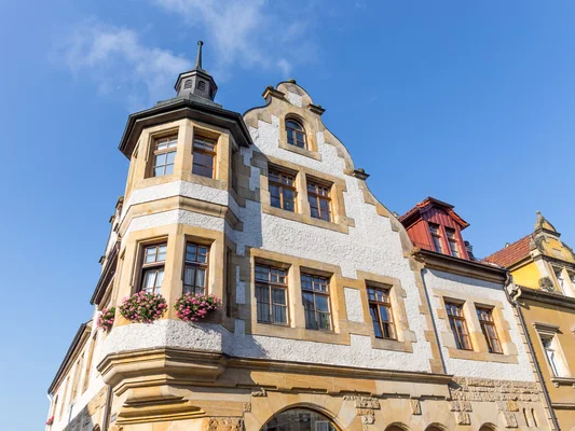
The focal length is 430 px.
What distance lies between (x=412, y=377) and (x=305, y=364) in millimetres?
3432

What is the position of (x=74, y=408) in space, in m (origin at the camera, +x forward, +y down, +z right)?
(15.73, 7.13, -7.83)

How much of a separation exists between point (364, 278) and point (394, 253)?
1909mm

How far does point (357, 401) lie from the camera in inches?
407

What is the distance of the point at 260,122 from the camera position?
13557mm

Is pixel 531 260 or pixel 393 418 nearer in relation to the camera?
pixel 393 418

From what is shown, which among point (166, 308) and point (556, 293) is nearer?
point (166, 308)

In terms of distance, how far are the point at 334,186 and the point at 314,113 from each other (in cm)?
315

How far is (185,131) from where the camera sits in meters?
11.2

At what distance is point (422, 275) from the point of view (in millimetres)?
14000

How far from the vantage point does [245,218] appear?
11317 millimetres

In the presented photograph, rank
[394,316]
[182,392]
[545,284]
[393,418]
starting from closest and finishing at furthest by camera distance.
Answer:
[182,392] < [393,418] < [394,316] < [545,284]

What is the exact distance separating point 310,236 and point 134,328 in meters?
5.37

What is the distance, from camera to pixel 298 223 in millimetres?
12163

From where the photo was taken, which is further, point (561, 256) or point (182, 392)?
point (561, 256)

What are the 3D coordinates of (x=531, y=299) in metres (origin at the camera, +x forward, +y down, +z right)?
(16.56, 3.25, 9.49)

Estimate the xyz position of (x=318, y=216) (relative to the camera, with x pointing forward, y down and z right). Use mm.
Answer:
(13153, 14, 964)

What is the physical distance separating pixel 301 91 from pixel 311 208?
5110mm

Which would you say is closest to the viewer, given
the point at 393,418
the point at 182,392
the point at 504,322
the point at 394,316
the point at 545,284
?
the point at 182,392

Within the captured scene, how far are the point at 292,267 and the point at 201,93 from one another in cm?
621

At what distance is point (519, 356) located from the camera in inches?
577

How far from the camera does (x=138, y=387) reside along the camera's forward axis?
333 inches

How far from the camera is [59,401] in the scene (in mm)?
21810
